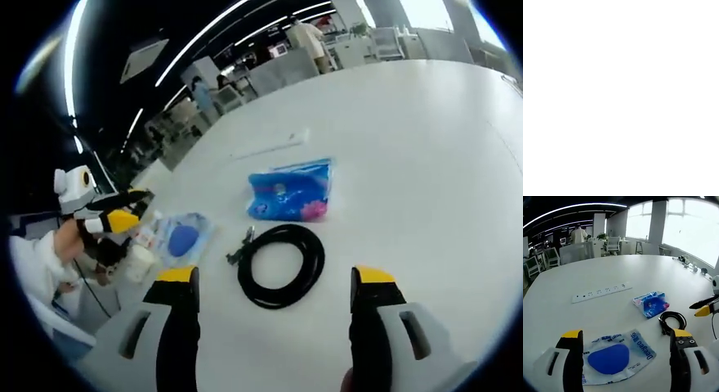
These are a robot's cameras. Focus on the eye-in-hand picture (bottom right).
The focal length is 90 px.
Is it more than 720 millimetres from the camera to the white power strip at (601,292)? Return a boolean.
false
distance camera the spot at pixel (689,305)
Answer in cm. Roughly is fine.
33 centimetres
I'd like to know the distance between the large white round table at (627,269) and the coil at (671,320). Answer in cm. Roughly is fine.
45 centimetres
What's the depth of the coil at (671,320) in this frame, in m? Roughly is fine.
0.27 metres
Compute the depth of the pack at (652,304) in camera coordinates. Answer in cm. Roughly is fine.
32 centimetres
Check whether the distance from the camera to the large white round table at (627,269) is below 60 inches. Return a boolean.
true
